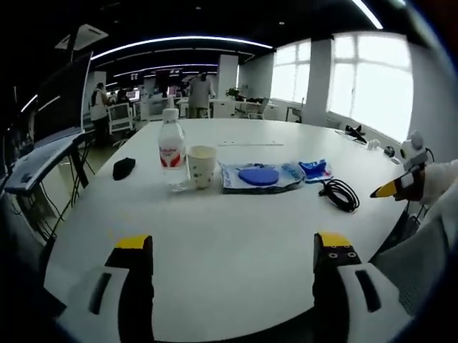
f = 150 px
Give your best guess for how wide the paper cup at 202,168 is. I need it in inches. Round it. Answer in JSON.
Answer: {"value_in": 2}
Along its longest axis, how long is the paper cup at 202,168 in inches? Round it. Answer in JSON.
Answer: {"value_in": 4}
